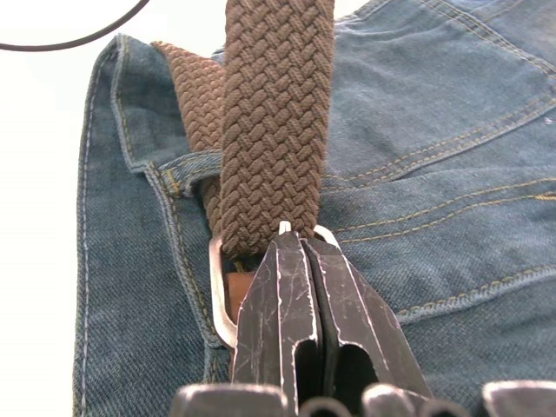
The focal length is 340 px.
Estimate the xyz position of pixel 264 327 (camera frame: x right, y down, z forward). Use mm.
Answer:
(-2, 22, 61)

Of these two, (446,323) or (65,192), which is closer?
(446,323)

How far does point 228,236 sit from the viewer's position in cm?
10.3

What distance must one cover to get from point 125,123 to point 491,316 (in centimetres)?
16.3

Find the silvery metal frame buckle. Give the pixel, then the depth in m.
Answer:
(219, 286), 0.097 m

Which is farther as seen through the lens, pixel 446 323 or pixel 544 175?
pixel 544 175

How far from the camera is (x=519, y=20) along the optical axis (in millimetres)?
223

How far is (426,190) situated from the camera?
0.467ft

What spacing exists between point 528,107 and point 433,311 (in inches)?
5.77

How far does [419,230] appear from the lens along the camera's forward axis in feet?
0.42

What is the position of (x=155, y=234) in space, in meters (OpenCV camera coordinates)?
(-0.047, 0.011, 0.130)

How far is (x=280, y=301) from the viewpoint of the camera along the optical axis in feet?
0.21

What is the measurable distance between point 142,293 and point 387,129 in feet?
0.46

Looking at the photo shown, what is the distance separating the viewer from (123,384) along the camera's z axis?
0.10 meters

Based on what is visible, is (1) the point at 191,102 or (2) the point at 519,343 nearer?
(2) the point at 519,343

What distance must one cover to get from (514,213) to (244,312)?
0.402 ft

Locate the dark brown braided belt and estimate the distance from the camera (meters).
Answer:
(276, 114), 0.098 meters

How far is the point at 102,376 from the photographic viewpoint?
0.327 feet

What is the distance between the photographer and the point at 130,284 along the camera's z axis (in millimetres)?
119
